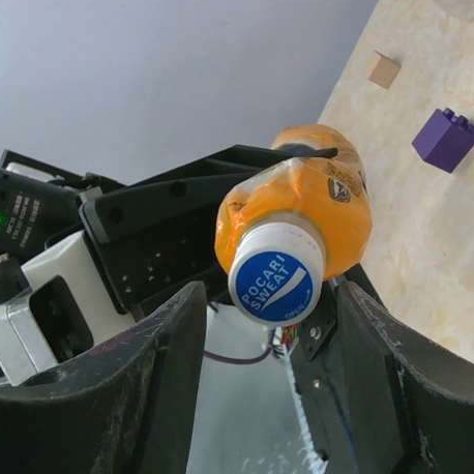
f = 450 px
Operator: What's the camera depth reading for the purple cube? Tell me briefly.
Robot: 36.9 cm from the camera.
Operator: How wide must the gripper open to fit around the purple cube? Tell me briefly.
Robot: Around 4.4 cm, I'd say.
